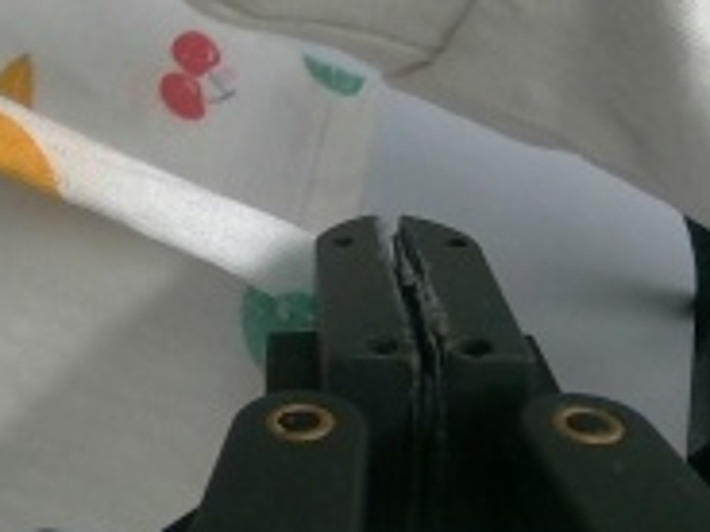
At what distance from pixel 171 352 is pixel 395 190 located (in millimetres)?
95

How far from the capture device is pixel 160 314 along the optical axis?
0.184m

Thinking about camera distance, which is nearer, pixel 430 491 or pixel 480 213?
pixel 430 491

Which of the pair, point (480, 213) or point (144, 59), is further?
point (480, 213)

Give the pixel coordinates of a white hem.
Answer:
(79, 167)

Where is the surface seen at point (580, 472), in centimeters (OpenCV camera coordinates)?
(1.8, 1.6, 6.8)

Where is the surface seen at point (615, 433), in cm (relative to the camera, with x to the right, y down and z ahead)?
(2.2, 1.4, 7.3)

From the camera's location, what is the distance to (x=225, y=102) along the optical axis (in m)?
0.236

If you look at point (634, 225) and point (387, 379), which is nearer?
point (387, 379)

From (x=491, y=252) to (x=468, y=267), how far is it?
0.152 meters

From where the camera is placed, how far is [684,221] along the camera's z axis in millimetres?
311

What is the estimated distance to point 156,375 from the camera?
179 mm

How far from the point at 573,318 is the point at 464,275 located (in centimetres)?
16.6

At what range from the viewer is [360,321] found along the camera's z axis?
90 millimetres

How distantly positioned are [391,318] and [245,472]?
0.029 meters

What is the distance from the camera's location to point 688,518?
0.063 m

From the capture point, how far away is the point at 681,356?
0.274 metres

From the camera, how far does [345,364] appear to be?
0.083 meters
